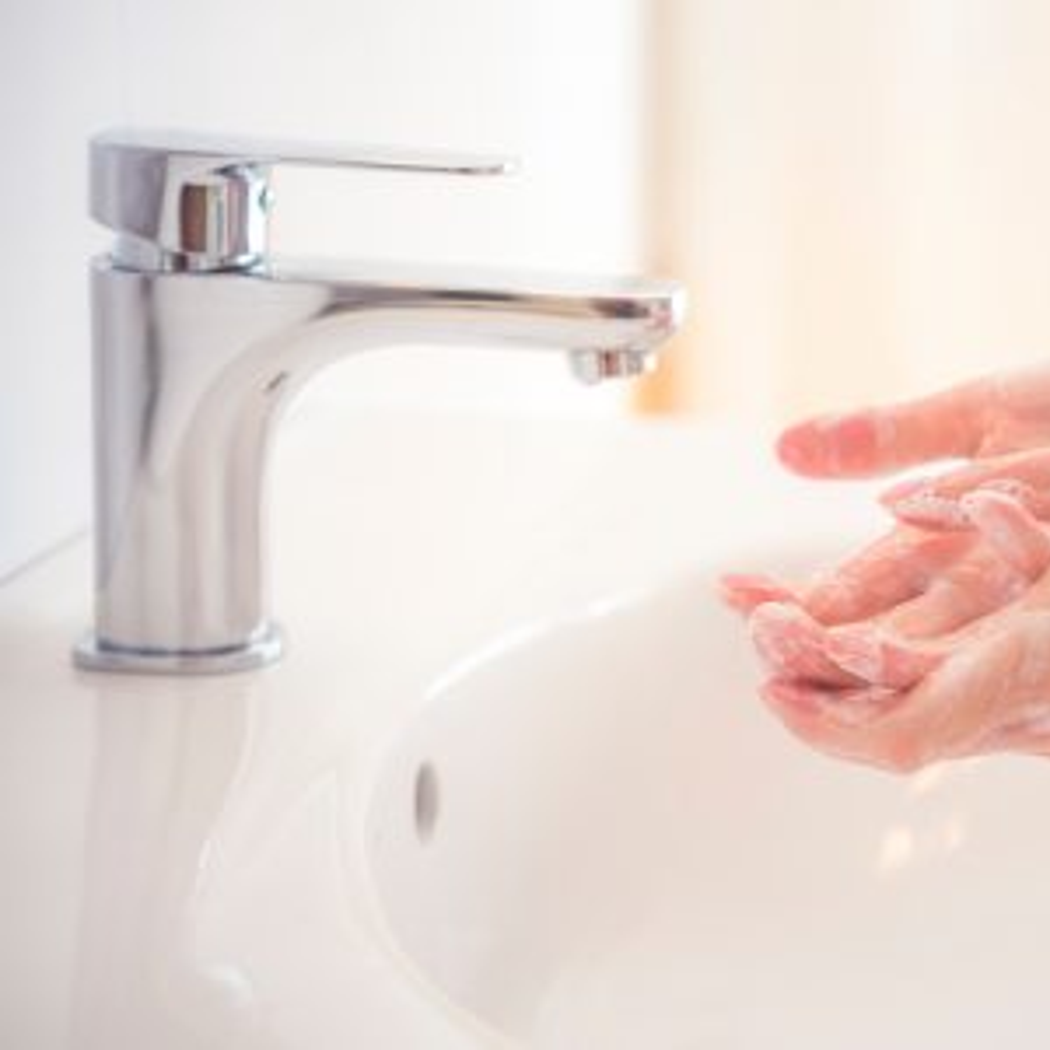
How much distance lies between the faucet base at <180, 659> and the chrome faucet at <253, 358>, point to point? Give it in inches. 3.2
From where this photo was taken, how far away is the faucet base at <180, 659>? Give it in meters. 0.847
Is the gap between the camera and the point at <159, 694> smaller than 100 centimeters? Yes.
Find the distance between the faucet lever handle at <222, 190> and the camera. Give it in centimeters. 80.8
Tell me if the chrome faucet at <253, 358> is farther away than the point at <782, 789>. No.
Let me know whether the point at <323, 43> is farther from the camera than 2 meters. No.
